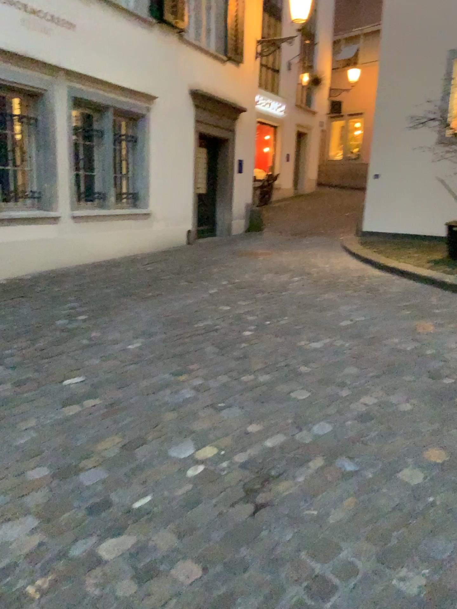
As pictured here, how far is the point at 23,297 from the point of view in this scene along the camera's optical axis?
495 centimetres

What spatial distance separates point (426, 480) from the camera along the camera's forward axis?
6.96ft

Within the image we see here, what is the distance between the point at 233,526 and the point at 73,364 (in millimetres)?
1840

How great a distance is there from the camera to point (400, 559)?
169cm

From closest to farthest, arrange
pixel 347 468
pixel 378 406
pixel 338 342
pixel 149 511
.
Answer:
pixel 149 511
pixel 347 468
pixel 378 406
pixel 338 342

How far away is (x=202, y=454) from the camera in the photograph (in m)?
2.28

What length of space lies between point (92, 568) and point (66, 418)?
105cm

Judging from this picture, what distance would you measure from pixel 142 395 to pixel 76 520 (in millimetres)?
1070

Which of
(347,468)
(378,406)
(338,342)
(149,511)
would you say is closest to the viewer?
(149,511)

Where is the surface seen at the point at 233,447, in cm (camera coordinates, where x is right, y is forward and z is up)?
(3, 235, -70)

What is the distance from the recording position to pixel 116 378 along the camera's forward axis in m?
3.08

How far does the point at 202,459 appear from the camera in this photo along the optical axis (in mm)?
2242

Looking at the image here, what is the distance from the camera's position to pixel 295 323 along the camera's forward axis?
14.1ft

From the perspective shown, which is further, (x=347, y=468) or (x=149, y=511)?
(x=347, y=468)

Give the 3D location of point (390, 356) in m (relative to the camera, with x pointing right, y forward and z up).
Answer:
(1.15, 3.57, -0.42)

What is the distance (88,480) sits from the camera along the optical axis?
81.1 inches

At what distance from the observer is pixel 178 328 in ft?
13.4

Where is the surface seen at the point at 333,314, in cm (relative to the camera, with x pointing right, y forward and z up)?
(97, 462, -15)

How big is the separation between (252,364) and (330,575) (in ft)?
5.98

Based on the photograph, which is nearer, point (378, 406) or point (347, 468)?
point (347, 468)

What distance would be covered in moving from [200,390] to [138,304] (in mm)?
2046

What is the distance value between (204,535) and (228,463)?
46 cm
